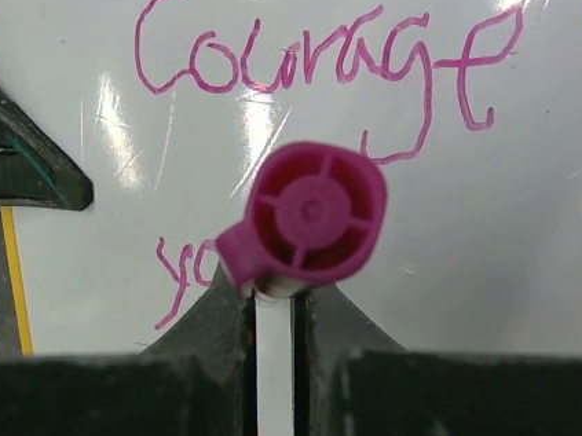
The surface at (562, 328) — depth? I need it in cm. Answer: I'd say 17.4 cm.
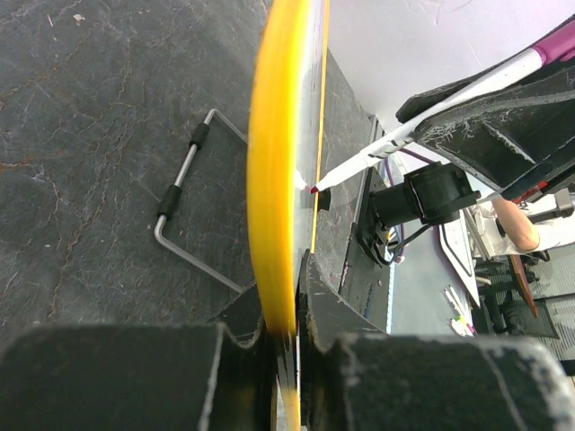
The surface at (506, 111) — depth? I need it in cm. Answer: I'd say 17.1 cm.
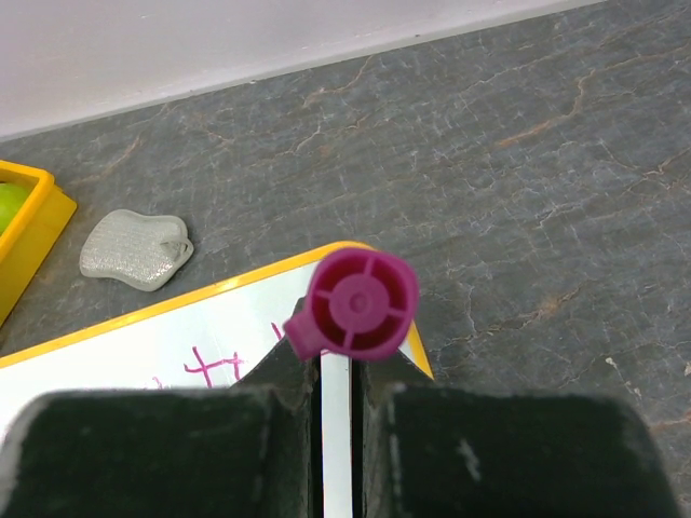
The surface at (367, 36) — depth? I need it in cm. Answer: I'd say 53.1 cm.
